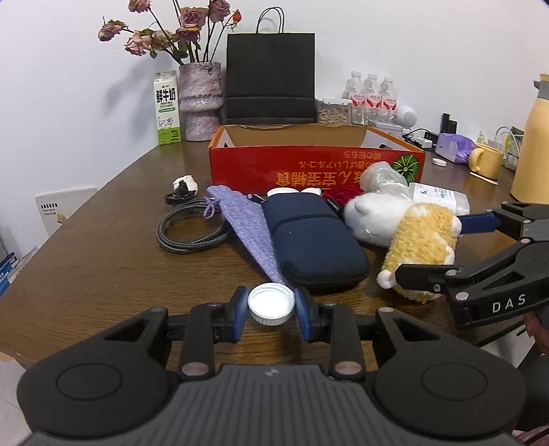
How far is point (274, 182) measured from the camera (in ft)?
1.174

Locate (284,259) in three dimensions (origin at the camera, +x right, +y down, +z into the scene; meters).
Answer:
(0.008, 0.028, 0.199)

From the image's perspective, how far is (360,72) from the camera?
0.729 metres

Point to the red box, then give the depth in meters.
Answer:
(310, 169), 0.353 meters

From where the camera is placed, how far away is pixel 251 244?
22.5 cm

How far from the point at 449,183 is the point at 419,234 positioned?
1.260 ft

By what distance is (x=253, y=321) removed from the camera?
0.179 meters

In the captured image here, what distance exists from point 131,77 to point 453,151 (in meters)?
1.065

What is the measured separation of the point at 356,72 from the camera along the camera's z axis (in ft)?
2.378

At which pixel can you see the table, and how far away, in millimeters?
[100, 260], 236 millimeters

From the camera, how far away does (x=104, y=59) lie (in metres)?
0.652

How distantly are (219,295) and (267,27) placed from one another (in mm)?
837

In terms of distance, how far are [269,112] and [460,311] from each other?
2.358 feet

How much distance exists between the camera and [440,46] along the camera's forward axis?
68.3 cm

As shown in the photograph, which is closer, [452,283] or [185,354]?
[185,354]

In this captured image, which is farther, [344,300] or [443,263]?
[344,300]

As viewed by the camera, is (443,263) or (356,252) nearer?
(443,263)

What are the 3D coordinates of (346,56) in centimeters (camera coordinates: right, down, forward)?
(24.2, -56.4, 72.7)

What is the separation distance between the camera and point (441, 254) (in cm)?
16.4
